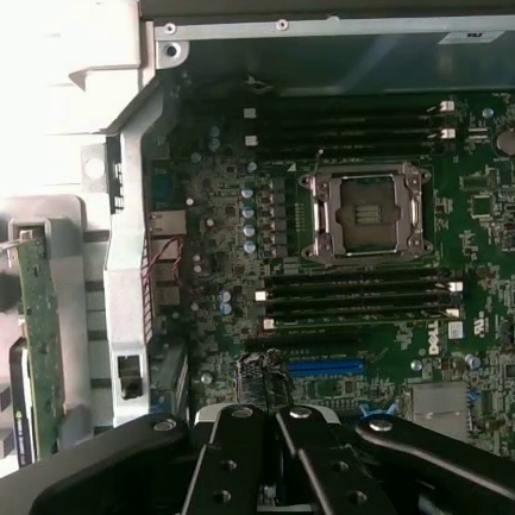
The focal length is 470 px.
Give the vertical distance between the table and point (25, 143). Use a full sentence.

Measured up from the table, point (25, 143) is at 0.0 centimeters.

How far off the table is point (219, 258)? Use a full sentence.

Point (219, 258) is 1.6 centimeters above the table.

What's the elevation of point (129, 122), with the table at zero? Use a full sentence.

Point (129, 122) is 15.0 centimeters above the table.

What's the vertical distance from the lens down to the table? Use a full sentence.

The camera is 37.4 centimeters above the table.

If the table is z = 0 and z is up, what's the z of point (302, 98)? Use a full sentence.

Measured up from the table, point (302, 98) is at 1.7 centimeters.

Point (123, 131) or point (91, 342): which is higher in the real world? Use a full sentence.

The one that's higher is point (123, 131).

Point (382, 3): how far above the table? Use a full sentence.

Point (382, 3) is 16.3 centimeters above the table.

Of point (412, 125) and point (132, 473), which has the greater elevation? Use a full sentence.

Of point (412, 125) and point (132, 473), point (132, 473) is higher.

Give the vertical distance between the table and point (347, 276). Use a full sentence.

Relative to the table, the height of point (347, 276) is 1.6 centimeters.

